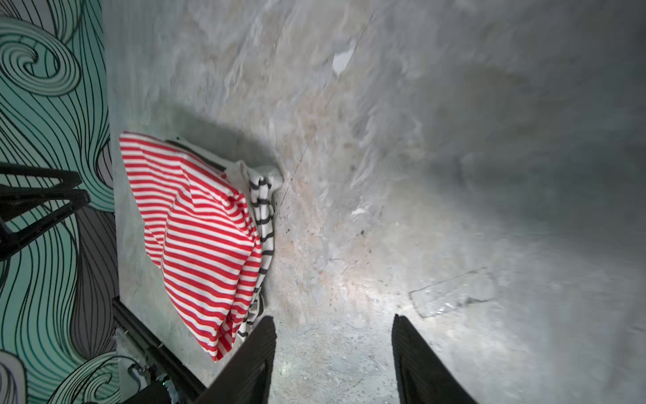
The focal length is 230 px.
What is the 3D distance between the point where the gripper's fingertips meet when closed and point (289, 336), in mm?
156

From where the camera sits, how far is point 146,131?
1.201 ft

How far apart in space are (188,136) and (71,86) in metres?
0.37

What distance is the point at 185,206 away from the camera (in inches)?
9.24

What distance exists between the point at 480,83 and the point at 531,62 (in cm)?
2.3

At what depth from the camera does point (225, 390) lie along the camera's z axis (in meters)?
0.06

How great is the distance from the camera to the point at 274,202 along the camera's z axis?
22.7cm

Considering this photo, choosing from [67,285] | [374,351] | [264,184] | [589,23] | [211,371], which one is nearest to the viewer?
[589,23]

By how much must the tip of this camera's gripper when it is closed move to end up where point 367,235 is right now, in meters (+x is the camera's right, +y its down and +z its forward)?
(0.031, -0.025, 0.080)

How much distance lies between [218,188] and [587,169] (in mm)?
234

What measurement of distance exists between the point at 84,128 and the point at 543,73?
2.320ft

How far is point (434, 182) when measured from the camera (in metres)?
0.15

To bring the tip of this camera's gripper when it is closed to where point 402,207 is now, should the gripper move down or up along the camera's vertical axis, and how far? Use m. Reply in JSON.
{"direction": "up", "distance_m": 0.046}

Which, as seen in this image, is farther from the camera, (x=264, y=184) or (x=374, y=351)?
(x=264, y=184)

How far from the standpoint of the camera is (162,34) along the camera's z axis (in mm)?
315

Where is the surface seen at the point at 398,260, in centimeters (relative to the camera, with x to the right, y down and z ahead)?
(5.2, 4.0, 16.4)

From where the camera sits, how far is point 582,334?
11.6 cm

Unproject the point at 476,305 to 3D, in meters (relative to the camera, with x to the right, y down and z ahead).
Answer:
(0.093, 0.061, 0.140)

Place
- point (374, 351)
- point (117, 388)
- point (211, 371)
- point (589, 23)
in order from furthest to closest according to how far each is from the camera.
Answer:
point (117, 388) > point (211, 371) > point (374, 351) > point (589, 23)

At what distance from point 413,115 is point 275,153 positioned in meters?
0.13

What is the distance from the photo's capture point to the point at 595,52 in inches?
4.22

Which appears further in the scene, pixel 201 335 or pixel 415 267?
pixel 201 335

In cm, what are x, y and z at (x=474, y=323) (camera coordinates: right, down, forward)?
(9.3, 7.2, 14.2)

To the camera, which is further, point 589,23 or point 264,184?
point 264,184

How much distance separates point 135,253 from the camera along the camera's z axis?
436 millimetres

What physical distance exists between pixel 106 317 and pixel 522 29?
32.59 inches

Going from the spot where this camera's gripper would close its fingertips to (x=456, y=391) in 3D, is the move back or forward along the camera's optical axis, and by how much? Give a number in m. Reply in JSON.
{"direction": "back", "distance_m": 0.036}
